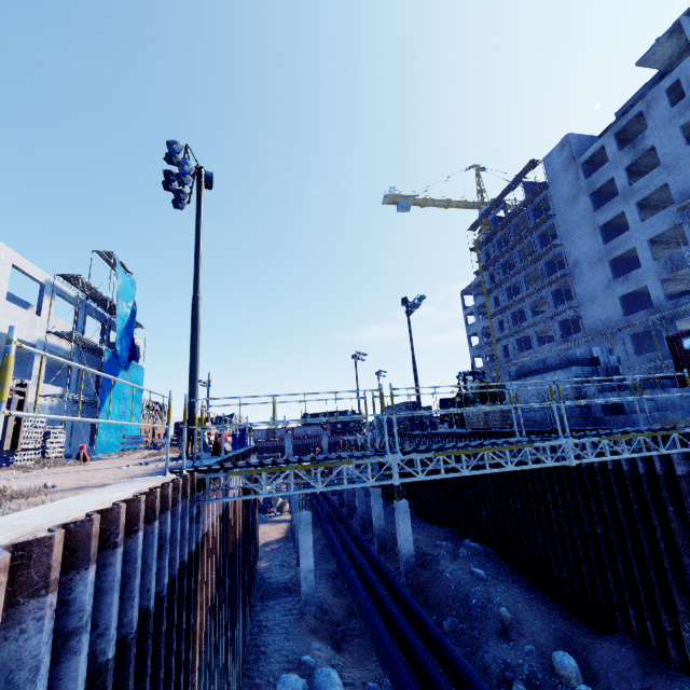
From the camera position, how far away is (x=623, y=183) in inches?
1346

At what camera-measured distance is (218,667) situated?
7.81 metres

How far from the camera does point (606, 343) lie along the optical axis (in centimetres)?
3644

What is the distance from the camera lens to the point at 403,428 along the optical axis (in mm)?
31703

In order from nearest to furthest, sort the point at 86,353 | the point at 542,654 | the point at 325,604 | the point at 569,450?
the point at 569,450 < the point at 542,654 < the point at 325,604 < the point at 86,353

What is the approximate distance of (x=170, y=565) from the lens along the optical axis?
15.7ft

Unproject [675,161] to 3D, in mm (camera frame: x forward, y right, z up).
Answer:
(29766, 28510, 15859)

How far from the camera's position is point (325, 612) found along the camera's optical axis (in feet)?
54.0

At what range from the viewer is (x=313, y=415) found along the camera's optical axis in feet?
259

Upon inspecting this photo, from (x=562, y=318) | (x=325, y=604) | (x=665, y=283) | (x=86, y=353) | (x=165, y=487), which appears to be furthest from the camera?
(x=562, y=318)

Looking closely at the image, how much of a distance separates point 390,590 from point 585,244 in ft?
134

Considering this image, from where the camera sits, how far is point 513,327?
50.6 metres

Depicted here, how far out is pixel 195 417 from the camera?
797cm

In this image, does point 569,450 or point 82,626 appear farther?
point 569,450

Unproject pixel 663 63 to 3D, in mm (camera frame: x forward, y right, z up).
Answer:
(32875, 30358, 26865)

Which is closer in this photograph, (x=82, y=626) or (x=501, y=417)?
(x=82, y=626)

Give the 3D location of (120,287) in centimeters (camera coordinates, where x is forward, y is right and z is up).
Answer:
(2827, -1842, 473)

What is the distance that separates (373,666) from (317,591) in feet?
20.9

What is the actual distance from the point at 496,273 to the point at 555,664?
5184 centimetres

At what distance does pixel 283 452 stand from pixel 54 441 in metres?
55.4

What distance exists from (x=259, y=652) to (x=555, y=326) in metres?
44.2

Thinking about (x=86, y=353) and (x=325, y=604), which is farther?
(x=86, y=353)

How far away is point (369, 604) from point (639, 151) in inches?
1716
